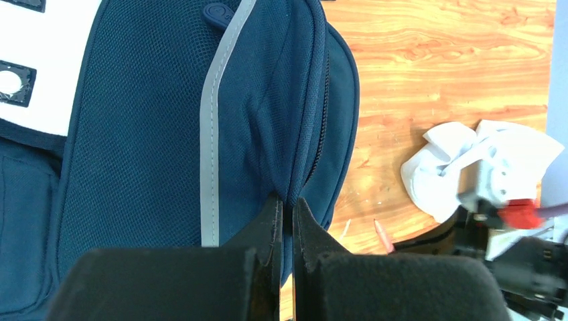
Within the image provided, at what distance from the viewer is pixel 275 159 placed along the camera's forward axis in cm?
13.4

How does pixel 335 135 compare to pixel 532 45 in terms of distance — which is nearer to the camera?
pixel 335 135

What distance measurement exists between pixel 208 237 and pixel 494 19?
2.042ft

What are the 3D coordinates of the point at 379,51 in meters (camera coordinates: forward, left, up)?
(0.413, -0.130, 0.161)

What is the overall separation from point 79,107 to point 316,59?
0.186m

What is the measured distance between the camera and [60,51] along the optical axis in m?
0.228

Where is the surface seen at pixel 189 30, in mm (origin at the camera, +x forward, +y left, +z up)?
(189, 66, 88)

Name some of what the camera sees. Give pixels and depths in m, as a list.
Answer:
- backpack (148,134): 0.204 m

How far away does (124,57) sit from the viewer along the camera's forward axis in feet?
0.654

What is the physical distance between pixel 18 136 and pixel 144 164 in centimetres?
11.1

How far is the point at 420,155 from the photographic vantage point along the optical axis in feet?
1.469

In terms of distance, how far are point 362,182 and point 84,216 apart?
0.339 metres

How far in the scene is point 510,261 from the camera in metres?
0.260

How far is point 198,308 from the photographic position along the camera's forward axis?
30 millimetres

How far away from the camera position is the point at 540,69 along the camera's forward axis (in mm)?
595

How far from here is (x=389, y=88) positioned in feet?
1.407

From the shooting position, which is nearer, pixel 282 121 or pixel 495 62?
pixel 282 121

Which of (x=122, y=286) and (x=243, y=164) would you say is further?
(x=243, y=164)
